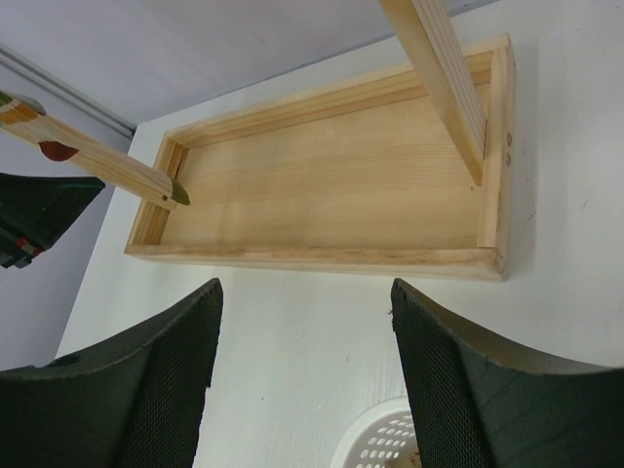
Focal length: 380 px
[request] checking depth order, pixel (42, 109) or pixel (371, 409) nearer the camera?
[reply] Pixel (371, 409).
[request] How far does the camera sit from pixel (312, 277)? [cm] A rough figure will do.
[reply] Roughly 46 cm.
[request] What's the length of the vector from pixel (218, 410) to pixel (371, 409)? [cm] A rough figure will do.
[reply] Roughly 26 cm.
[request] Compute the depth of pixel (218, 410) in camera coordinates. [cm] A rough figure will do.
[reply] Roughly 47 cm.
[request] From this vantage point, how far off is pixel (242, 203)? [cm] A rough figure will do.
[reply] Roughly 58 cm.
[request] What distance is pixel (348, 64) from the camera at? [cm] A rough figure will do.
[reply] Roughly 56 cm.
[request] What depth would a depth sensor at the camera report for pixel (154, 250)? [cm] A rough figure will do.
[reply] Roughly 59 cm.
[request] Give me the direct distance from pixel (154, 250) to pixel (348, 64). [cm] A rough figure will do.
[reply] Roughly 40 cm.
